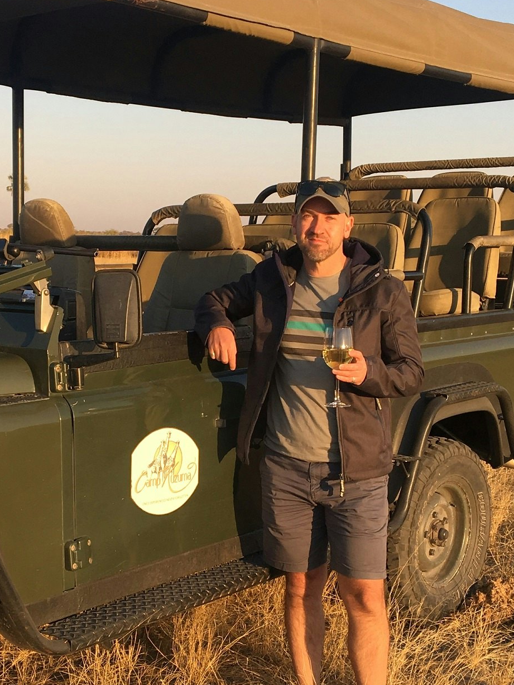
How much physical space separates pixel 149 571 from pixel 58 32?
7.93ft

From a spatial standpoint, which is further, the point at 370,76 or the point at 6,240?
the point at 370,76

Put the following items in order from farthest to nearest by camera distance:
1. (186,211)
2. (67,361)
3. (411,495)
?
(411,495) > (186,211) > (67,361)

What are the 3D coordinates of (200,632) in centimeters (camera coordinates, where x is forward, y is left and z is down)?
(429, 24, 122)

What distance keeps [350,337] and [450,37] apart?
1829 mm

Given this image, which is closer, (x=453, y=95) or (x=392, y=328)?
(x=392, y=328)

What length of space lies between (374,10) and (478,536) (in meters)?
2.64

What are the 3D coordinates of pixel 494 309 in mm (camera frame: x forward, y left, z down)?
(5927, -1324, -180)

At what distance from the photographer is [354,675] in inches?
167

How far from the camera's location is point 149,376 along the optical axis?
3.50 meters

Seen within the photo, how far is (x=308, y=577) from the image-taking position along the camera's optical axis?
4.00 metres

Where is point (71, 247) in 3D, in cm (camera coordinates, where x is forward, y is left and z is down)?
(360, 64, -33)

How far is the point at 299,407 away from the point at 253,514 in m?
0.60

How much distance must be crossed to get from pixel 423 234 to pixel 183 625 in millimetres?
2190

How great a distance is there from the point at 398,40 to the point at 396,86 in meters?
1.83

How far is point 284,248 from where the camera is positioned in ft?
13.9

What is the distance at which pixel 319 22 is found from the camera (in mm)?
3852

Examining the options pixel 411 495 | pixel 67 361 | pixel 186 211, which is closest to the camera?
pixel 67 361

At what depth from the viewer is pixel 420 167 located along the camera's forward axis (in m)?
6.48

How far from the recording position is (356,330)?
3.62m

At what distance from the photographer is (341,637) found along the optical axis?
4.57 metres

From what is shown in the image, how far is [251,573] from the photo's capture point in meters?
3.80

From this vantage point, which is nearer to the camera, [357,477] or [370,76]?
[357,477]
